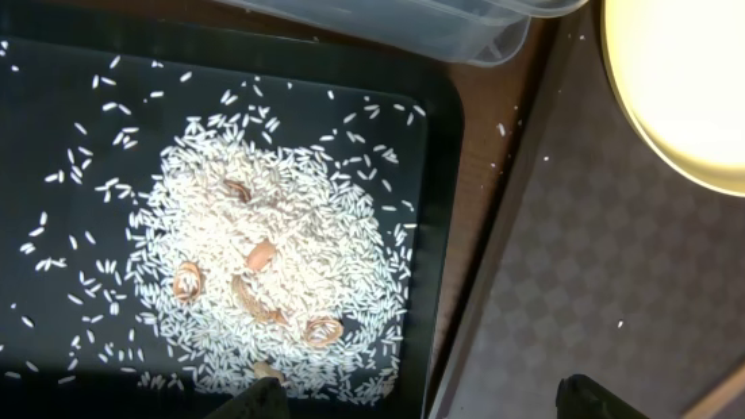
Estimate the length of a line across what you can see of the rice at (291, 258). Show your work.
True size ≈ 12.7 cm
Opposite edges: (142, 248), (396, 266)
Size in the image = √((396 - 142)² + (266 - 248)²) = 255 px
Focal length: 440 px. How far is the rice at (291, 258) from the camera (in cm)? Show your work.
Distance from the camera = focal length × true size / size in the image = 440 × 12.7 / 255 = 21.9 cm
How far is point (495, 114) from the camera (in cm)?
22.5
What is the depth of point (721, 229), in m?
0.25
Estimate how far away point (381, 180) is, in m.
0.22
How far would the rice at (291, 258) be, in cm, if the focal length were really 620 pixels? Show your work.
Distance from the camera = focal length × true size / size in the image = 620 × 12.7 / 255 = 30.9 cm
